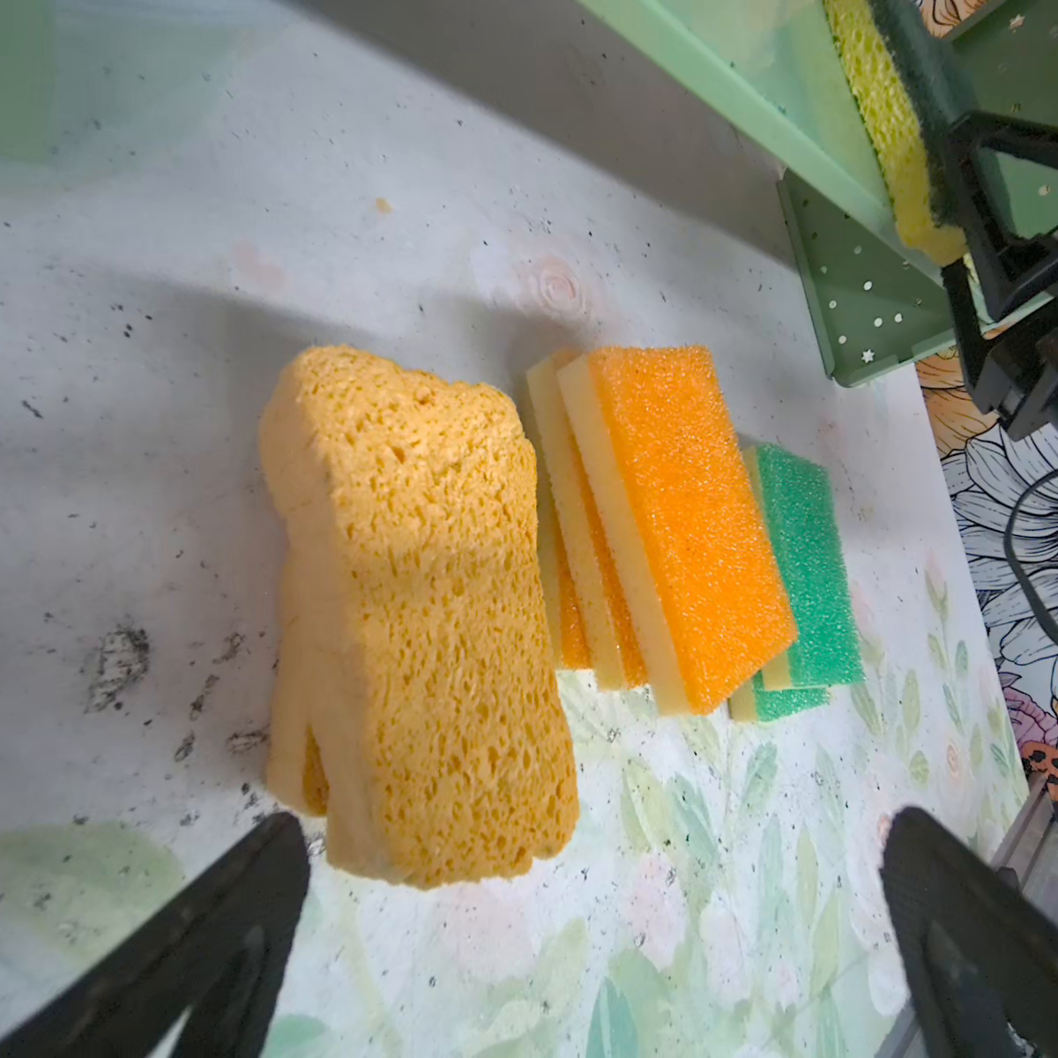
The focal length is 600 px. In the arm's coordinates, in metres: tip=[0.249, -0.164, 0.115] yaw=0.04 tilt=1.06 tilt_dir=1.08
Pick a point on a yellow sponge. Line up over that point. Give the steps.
Yellow sponge: at (418, 677)
Spot straight below the gripper: (452, 835)
Error right in the image ≈ -0.011 m
Error up in the image ≈ 0.029 m
Image right, in the arm's axes = (cos(yaw), sin(yaw)) = (cos(0.04), sin(0.04)) = (0.999, 0.040)
Image up, in the arm's axes = (-sin(yaw), cos(yaw)) = (-0.040, 0.999)
Move = error right × image right + error up × image up = -0.011 × (0.999, 0.040) + 0.029 × (-0.040, 0.999) = (-0.012, 0.029) m
Goal = tip + move = (0.249, -0.164) + (-0.012, 0.029) = (0.237, -0.135) m
Length of the move = √((-0.012)² + 0.029²) = 0.031 m
Lined up to begin with (within 0.02 m)? 0.031 ≥ 0.02, so no
